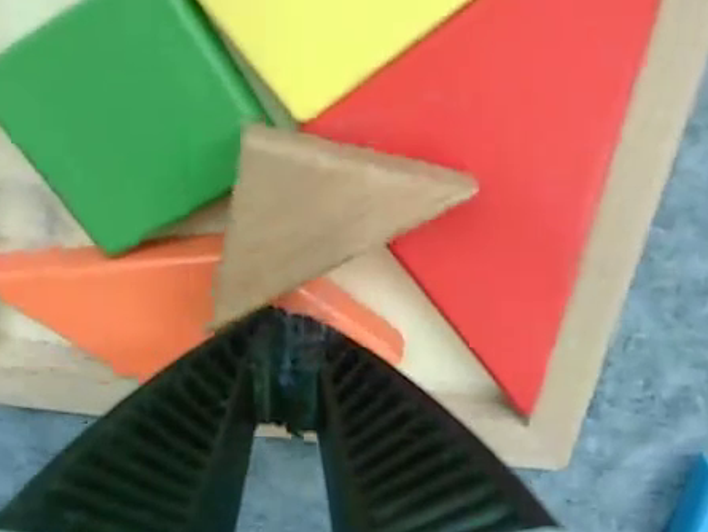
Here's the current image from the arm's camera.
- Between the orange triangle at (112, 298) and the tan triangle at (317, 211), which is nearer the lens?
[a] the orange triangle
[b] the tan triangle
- b
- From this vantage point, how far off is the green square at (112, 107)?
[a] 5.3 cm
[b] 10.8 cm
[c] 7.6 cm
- b
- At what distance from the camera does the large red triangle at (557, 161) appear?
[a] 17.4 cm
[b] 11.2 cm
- b
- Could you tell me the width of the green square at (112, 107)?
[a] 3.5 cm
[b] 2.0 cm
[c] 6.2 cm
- a
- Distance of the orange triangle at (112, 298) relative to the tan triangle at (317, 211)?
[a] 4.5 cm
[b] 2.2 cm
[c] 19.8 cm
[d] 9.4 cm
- a
